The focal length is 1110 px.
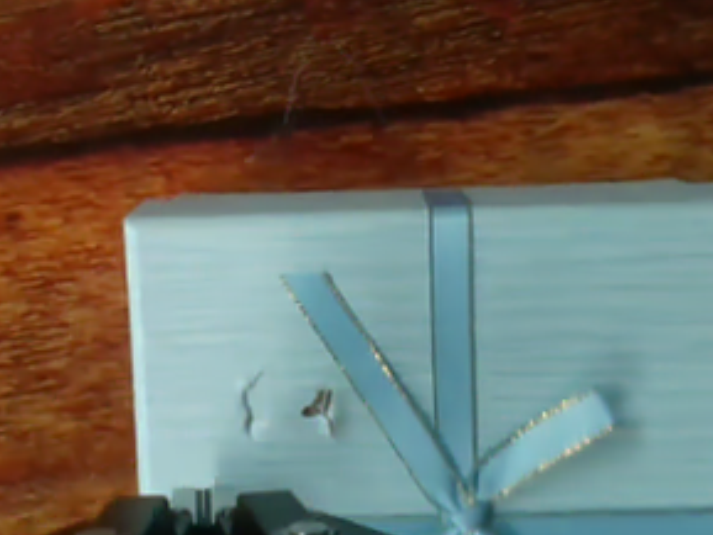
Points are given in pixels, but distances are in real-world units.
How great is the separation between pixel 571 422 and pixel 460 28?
12.7cm

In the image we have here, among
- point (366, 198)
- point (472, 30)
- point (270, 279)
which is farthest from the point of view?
point (472, 30)

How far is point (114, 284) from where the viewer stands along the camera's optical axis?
0.34 m

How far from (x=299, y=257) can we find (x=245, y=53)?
0.10 metres

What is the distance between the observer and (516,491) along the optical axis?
0.26 meters

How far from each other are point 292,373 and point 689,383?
0.09 meters

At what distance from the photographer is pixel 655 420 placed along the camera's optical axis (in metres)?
0.26

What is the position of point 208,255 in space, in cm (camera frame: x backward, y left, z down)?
(-23.8, 3.2, -0.3)

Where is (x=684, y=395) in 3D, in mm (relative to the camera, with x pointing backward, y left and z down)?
(-259, -71, 28)

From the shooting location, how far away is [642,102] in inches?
13.04

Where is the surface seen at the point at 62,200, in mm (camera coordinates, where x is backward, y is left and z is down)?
(-331, 89, -20)

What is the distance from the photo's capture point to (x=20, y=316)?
0.34m

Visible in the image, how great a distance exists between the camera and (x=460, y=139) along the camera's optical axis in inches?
13.05

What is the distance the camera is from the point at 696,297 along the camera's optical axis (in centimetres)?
25.7

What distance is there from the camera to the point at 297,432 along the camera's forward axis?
249 millimetres

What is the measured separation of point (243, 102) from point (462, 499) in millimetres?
136

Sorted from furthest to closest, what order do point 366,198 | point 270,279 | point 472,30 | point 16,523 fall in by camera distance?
1. point 16,523
2. point 472,30
3. point 366,198
4. point 270,279

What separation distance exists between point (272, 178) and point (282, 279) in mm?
95

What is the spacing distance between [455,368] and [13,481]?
167 millimetres

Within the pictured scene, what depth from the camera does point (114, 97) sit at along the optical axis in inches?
12.83

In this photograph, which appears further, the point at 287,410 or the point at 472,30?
the point at 472,30

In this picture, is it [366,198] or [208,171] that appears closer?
[366,198]

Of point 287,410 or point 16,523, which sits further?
point 16,523
